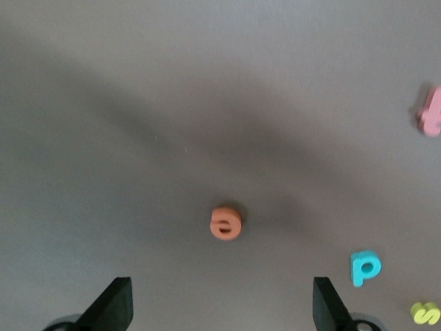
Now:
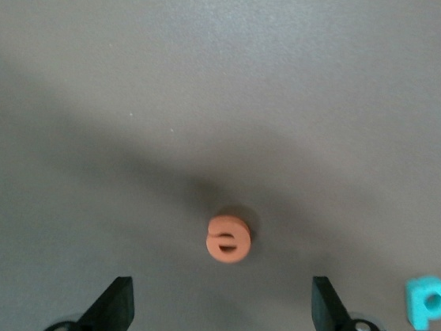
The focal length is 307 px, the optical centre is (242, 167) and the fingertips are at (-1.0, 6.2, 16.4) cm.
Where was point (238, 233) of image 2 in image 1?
[232, 221]
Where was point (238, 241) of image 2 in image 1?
[232, 226]
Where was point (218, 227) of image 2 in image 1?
[218, 216]
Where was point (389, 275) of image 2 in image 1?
[339, 250]
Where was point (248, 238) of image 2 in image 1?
[240, 224]
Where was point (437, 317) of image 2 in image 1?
[368, 277]
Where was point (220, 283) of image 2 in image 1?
[219, 253]
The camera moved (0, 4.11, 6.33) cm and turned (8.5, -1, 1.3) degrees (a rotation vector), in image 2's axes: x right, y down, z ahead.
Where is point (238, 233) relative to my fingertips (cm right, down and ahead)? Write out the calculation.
Same point in image 1: (232, 221)
Lens distortion: small
Corrected for the turn = (232, 221) rotated by (-8.5, 1, -1.3) degrees = (239, 270)
Disparity in y = 270 - 233 = 37 px
Pixels from centre = 270 - 167 = 103 px
Depth = (focal length * move down - pixels from centre * move ahead) / disparity = (307 * 4.11 - 103 * 6.33) / 37 = (1261.77 - 651.99) / 37 = 609.78 / 37 = 16.5 cm
Right of the camera = (x - centre x) * depth / focal length = (238 - 242) * 16.5 / 307 = -0.2 cm
Down from the camera = (y - centre y) * depth / focal length = (233 - 167) * 16.5 / 307 = 3.5 cm
Offset = (right, down, depth) - fingertips = (-0.2, 3.5, 16.5) - (-1.0, 6.2, 16.4) = (0.8, -2.7, 0.1) cm
Between the fingers? no
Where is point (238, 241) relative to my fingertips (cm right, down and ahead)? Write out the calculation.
Same point in image 1: (232, 226)
Lens distortion: small
Corrected for the turn = (232, 226) rotated by (-8.5, 1, -1.3) degrees = (239, 275)
Disparity in y = 275 - 241 = 34 px
Pixels from centre = 275 - 167 = 108 px
Depth = (focal length * move down - pixels from centre * move ahead) / disparity = (307 * 4.11 - 108 * 6.33) / 34 = (1261.77 - 683.64) / 34 = 578.13 / 34 = 17.0 cm
Right of the camera = (x - centre x) * depth / focal length = (238 - 242) * 17.0 / 307 = -0.2 cm
Down from the camera = (y - centre y) * depth / focal length = (241 - 167) * 17.0 / 307 = 4.1 cm
Offset = (right, down, depth) - fingertips = (-0.2, 4.1, 17.0) - (-1.0, 6.2, 16.4) = (0.8, -2.1, 0.6) cm
Between the fingers? no
